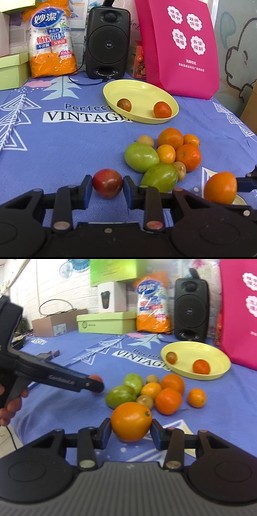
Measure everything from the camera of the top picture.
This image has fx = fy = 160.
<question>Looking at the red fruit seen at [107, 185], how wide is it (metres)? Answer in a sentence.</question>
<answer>The real width of the red fruit seen at [107, 185] is roughly 0.028 metres.</answer>
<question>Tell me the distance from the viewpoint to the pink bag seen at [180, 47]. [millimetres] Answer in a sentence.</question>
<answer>Along the camera's viewing axis, the pink bag seen at [180, 47] is 400 millimetres out.</answer>
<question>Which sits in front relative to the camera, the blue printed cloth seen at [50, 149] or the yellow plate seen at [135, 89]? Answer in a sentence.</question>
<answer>Checking the blue printed cloth seen at [50, 149] against the yellow plate seen at [135, 89], the one with less depth is the blue printed cloth.</answer>
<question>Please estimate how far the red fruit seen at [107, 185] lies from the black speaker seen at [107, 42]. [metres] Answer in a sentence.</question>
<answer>As the crow flies, the red fruit seen at [107, 185] to the black speaker seen at [107, 42] is 0.408 metres.</answer>
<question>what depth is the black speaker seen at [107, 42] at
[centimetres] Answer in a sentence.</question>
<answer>The distance from the camera to the black speaker seen at [107, 42] is 39.4 centimetres.</answer>
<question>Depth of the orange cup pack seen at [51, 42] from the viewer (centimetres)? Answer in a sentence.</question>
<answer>The distance between the lens and the orange cup pack seen at [51, 42] is 39.1 centimetres.</answer>
